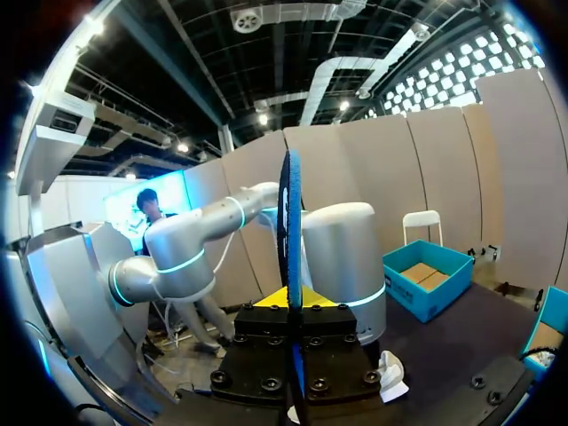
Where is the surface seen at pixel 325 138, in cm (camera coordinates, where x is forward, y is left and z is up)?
(174.5, -28.8, 80.7)

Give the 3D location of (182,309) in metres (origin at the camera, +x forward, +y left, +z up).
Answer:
(1.218, 0.958, -0.764)

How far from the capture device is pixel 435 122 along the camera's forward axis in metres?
1.47

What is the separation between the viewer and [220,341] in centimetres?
158.4

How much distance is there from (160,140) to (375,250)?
5518 mm

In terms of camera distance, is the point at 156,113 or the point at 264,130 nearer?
the point at 156,113

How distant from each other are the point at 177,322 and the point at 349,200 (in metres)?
2.70

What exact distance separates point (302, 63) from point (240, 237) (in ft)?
13.65

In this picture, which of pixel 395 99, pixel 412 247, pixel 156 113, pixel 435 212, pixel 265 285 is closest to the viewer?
pixel 412 247

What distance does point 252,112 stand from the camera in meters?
5.01

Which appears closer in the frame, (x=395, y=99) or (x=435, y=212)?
(x=435, y=212)

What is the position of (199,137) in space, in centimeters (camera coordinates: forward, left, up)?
(471.4, 294.1, 245.1)

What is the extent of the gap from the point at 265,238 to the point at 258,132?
530.7 cm

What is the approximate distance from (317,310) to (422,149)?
2.25 m

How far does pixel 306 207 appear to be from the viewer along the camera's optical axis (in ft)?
5.71

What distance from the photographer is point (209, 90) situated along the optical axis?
11.371ft

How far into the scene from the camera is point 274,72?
3.40 m

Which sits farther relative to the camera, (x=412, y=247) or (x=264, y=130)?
(x=264, y=130)

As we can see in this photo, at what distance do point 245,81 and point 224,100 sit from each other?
801mm

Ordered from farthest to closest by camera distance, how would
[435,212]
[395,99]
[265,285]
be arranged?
[395,99] > [265,285] > [435,212]

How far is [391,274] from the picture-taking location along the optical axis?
2.179 ft

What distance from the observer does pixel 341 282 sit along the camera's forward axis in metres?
0.20

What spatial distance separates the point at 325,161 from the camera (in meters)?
1.76
